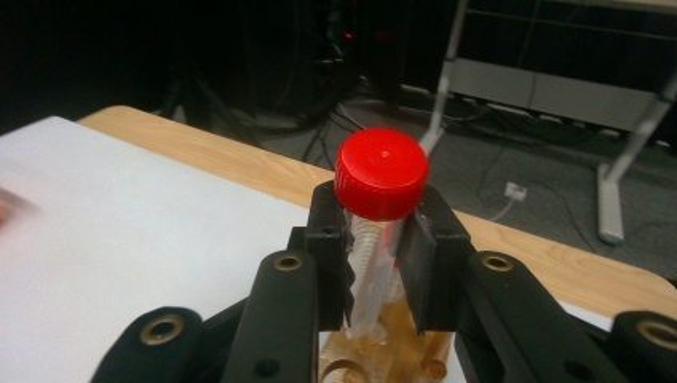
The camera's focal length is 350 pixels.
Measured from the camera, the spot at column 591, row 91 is 1.31 meters away.
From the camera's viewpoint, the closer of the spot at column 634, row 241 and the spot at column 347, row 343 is the spot at column 347, row 343.
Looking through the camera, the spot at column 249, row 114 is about 1.60 meters away.
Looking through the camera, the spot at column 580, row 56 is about 1.49 meters away.
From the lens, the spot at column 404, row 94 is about 2.07 meters away.
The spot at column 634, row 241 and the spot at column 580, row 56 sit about 0.81 meters from each other.
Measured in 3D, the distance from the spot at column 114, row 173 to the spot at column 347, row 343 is 0.38 meters.
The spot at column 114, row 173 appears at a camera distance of 0.42 meters.
